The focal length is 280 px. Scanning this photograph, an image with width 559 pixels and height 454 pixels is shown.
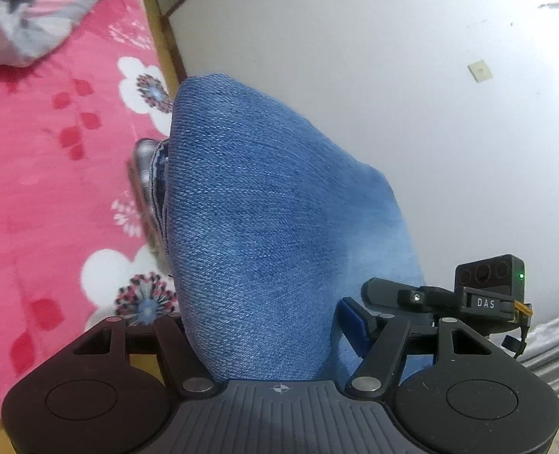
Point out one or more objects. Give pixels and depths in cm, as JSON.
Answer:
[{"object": "white wall", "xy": [395, 100], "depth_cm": 101.4}]

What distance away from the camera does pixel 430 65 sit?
3.145 ft

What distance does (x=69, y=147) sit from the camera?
382mm

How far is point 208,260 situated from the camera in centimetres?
7.9

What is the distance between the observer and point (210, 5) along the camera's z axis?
142.4cm

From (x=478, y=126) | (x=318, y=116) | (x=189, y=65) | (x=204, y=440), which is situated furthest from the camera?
(x=189, y=65)

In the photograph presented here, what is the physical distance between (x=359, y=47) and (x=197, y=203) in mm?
1302

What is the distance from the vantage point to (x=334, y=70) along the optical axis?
1.117 m

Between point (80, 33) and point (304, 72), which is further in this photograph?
point (304, 72)

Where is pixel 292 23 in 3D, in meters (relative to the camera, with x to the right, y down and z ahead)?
(0.061, -1.034, 1.179)

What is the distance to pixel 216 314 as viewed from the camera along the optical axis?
2.98 inches

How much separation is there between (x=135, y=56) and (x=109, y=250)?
0.528m

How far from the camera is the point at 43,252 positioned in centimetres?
30.1

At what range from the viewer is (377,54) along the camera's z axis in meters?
1.015

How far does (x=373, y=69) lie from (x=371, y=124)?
0.255m

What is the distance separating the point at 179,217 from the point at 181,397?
4.9cm

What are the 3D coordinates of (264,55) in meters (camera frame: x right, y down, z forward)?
(-0.081, -0.883, 1.279)

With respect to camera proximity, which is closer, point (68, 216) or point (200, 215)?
point (200, 215)
